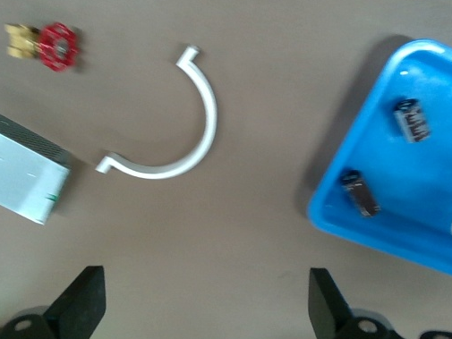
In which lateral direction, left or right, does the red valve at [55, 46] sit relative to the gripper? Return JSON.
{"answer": "left"}

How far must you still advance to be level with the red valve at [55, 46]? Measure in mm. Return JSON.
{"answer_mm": 221}

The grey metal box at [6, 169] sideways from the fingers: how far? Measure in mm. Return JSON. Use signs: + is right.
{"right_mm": -268}

